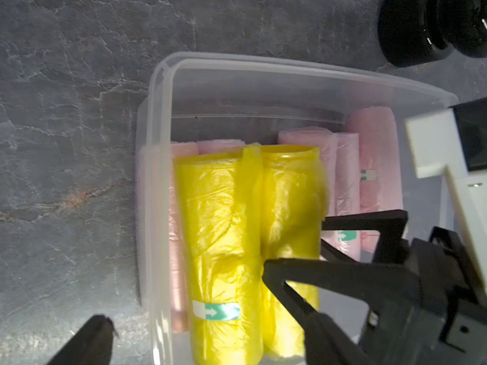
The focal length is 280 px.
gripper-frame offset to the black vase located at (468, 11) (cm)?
right: 26.0 cm; up: 9.1 cm; forward: 24.9 cm
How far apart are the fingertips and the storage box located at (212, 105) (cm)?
19.0 cm
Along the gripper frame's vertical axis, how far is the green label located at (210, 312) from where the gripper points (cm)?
down: 5.7 cm
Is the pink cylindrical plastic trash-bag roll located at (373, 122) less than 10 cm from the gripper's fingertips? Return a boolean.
false
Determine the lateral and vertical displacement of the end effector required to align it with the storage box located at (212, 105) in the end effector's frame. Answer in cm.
right: 0.9 cm; up: 2.1 cm
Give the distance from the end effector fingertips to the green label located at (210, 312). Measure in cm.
7.6 cm
